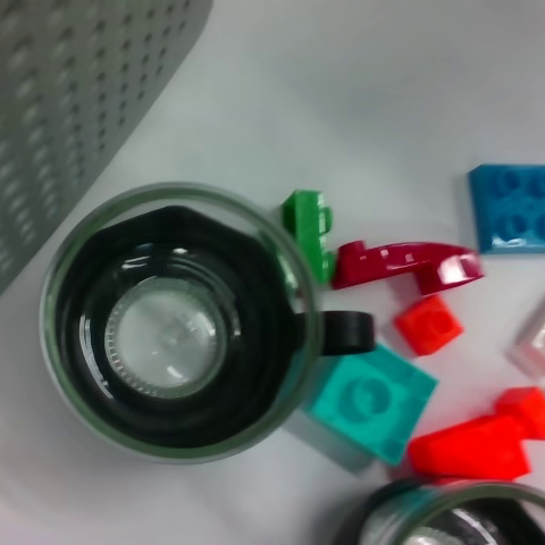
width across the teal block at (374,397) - 3.3 centimeters
